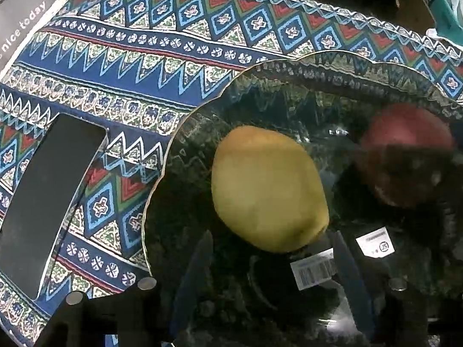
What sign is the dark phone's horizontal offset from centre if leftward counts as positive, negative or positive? positive
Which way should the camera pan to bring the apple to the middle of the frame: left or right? right
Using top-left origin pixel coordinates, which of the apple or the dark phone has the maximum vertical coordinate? the dark phone
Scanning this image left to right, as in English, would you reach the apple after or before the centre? after
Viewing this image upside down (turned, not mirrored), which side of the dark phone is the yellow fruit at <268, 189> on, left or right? left
